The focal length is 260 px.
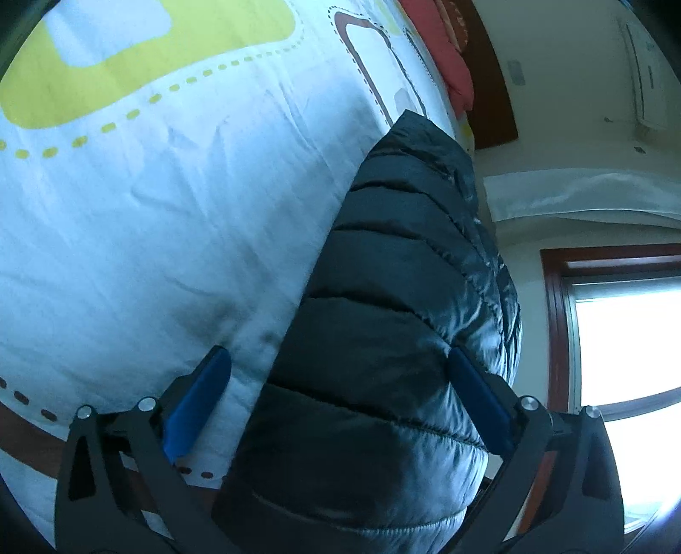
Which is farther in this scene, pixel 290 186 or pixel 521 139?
pixel 521 139

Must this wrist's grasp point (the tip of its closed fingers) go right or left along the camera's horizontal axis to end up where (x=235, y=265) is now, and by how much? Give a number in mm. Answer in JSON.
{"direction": "left", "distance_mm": 47}

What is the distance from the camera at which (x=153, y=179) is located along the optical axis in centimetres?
8.0

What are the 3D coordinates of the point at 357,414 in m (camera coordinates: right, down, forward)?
(0.007, 0.051, 0.090)

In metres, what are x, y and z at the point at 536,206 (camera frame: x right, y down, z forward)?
(0.669, -0.241, 0.679)

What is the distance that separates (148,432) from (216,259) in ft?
0.25

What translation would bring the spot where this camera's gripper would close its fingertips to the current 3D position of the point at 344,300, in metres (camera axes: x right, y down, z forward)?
(0.003, -0.025, -0.011)

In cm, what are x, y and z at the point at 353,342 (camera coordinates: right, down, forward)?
(0.6, 2.7, 10.7)

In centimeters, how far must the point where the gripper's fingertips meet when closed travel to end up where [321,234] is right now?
7.1

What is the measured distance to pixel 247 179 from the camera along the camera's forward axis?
11.9 centimetres

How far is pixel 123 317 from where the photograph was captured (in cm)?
7.1

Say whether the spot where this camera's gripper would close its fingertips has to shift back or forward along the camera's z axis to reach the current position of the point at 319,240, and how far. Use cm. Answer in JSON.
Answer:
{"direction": "forward", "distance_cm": 3.1}

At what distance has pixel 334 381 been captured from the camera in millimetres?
100

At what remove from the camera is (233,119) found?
10.9 cm

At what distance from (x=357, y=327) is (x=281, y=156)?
0.337 ft

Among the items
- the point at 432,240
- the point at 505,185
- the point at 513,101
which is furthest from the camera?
the point at 513,101

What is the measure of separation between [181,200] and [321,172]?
9.8 cm

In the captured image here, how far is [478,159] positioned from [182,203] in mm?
1830

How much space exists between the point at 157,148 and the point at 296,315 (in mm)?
103

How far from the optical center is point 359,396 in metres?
0.09

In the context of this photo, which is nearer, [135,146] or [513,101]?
[135,146]

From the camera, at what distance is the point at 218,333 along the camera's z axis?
0.11m

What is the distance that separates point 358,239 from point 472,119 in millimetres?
1711

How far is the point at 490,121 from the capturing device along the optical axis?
48.97 inches

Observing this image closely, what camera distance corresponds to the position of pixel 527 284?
2.559ft

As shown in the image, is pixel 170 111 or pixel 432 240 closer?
pixel 170 111

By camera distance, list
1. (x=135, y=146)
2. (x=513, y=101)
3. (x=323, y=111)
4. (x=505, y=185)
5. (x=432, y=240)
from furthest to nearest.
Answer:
(x=513, y=101), (x=505, y=185), (x=323, y=111), (x=432, y=240), (x=135, y=146)
